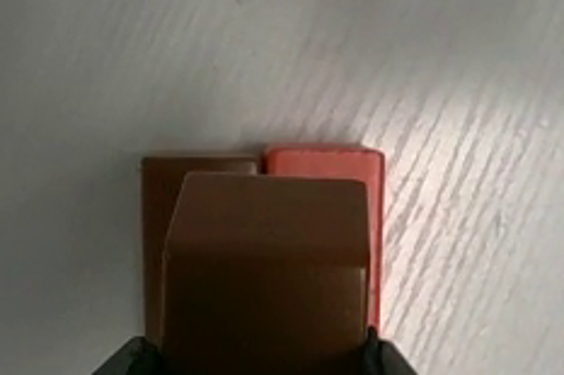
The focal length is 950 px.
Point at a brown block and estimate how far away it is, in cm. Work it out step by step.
Location: (267, 257)
Edge pixels: (162, 323), (366, 331)
Span in pixels = √((366 − 162)² + (331 − 323)²) = 204 px
True span ≈ 3.0 cm
Distance = focal length × true span / span in pixels = 950 × 3.0 / 204 = 14.0 cm
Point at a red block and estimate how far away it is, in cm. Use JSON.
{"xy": [284, 156], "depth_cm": 23.8}
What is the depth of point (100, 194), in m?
0.26
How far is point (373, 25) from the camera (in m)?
0.26
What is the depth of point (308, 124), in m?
0.27
